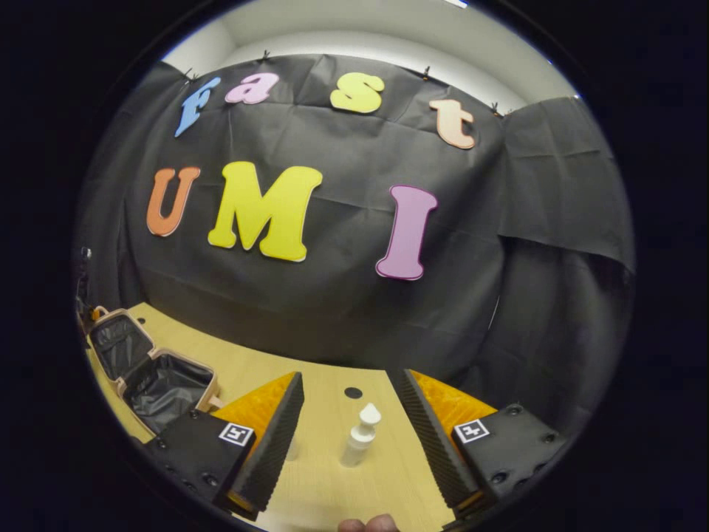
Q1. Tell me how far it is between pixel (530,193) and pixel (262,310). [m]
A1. 1.157

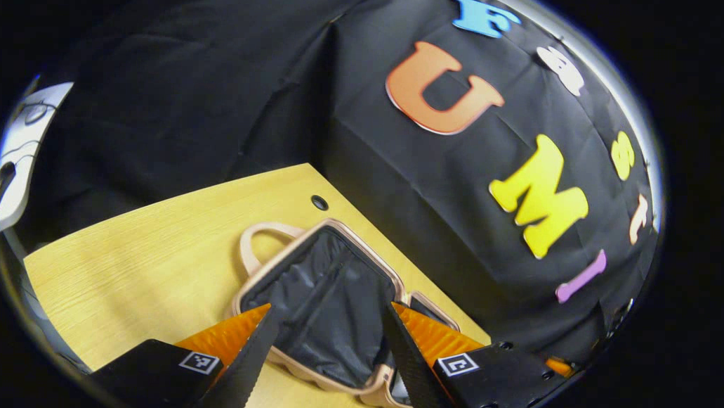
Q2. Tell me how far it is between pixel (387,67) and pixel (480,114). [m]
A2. 0.292

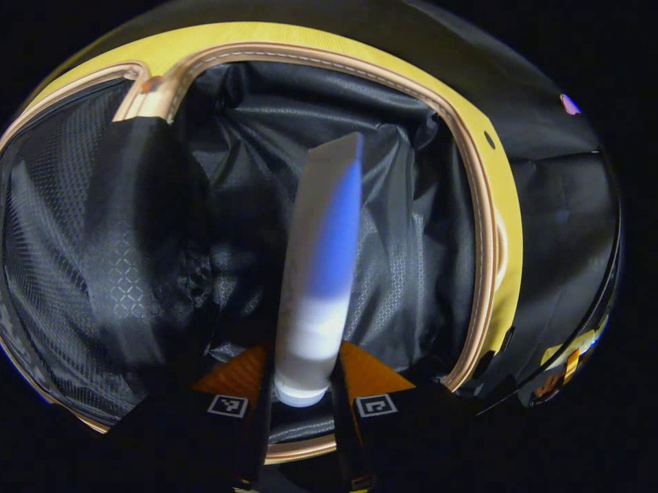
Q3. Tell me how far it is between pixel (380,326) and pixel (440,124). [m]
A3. 0.215

